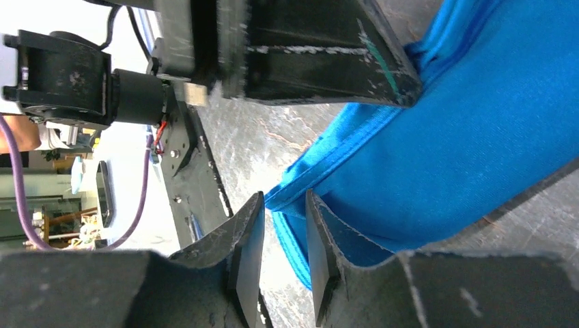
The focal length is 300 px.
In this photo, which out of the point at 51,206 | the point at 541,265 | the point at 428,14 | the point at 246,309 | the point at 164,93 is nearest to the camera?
the point at 541,265

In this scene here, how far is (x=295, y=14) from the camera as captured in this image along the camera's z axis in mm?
110

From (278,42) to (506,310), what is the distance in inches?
4.23

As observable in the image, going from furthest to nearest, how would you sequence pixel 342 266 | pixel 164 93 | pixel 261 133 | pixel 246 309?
pixel 164 93 → pixel 261 133 → pixel 246 309 → pixel 342 266

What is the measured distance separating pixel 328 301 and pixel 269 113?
0.18 m

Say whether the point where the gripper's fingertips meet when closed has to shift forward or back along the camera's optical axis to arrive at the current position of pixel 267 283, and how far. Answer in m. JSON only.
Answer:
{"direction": "forward", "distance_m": 0.081}

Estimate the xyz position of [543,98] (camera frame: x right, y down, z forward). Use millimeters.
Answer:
(90, -24, 103)

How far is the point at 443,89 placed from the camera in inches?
4.85

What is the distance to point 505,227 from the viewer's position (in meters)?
0.12

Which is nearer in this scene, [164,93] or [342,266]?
[342,266]

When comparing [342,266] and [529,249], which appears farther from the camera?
[529,249]

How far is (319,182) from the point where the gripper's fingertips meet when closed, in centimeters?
2.3

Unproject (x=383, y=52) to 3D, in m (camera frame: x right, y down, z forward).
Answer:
(0.038, -0.045, 0.118)

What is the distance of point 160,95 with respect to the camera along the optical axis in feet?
1.17

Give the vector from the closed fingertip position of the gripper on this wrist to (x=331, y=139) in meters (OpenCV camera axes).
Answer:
(0.024, -0.030, 0.006)

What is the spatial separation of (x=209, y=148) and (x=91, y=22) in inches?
17.88

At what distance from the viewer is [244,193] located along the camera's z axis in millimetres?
257

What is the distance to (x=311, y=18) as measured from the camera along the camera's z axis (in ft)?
0.36

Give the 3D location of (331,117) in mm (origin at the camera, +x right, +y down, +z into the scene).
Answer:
(27, -30, 184)

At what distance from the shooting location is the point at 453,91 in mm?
121

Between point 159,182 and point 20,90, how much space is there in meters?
0.19

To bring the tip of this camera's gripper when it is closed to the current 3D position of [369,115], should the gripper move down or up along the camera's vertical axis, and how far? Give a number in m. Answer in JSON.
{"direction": "up", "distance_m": 0.041}

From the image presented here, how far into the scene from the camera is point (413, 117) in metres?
0.13

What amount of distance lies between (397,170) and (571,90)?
6.5 centimetres

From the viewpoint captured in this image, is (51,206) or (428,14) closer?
(428,14)

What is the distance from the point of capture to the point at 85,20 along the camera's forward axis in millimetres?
548

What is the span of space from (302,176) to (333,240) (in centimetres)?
7.7
